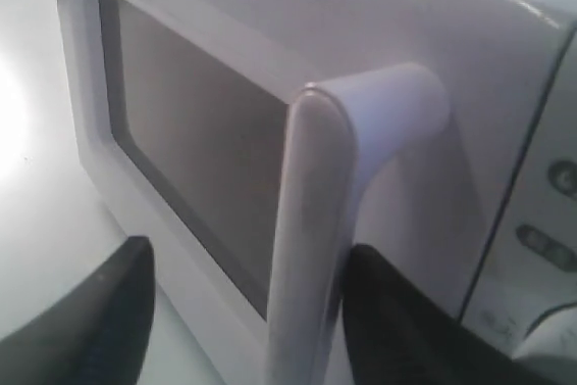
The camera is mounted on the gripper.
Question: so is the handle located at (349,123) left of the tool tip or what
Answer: No

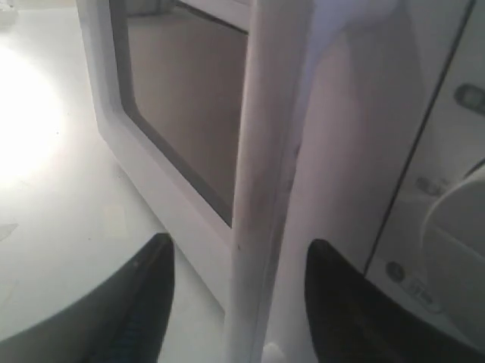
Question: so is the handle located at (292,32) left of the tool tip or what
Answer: No

